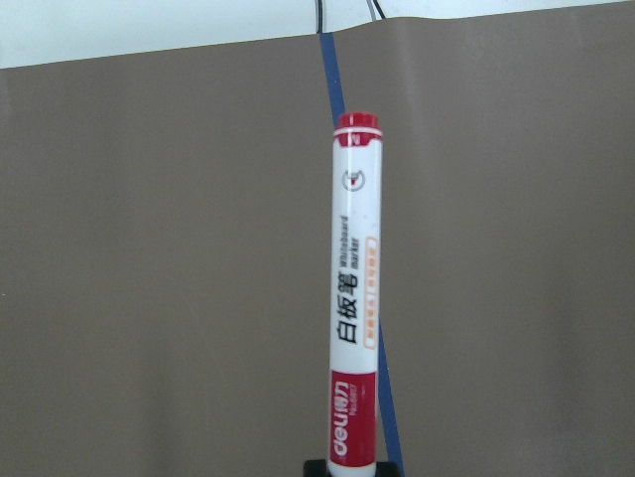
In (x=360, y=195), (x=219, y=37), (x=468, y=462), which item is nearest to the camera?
(x=360, y=195)

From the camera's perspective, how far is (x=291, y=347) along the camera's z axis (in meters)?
0.322

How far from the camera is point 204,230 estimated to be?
32.3 centimetres

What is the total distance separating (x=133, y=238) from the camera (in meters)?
0.319

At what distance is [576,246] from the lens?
328 millimetres

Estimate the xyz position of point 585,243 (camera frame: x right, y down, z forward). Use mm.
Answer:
(191, 3, 328)

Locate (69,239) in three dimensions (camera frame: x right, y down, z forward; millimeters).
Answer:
(-170, 0, 317)

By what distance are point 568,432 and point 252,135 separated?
304mm

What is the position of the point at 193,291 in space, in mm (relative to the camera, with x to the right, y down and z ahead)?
(-86, 36, 320)

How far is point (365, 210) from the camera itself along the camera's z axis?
0.377 feet

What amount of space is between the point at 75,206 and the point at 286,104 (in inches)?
6.41

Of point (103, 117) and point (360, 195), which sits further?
point (103, 117)

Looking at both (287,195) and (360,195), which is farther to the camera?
(287,195)

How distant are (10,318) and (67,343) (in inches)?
1.65

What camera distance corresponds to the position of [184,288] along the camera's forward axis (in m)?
0.320

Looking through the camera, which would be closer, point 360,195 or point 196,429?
point 360,195

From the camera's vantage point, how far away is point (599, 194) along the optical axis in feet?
1.084

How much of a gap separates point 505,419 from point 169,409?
231mm

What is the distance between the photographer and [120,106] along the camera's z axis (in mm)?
324

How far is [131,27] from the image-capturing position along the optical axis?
1.303 ft

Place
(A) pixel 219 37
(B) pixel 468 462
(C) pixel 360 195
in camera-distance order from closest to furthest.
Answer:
(C) pixel 360 195
(B) pixel 468 462
(A) pixel 219 37

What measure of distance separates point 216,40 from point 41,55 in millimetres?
150

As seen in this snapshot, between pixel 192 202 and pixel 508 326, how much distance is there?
237 millimetres
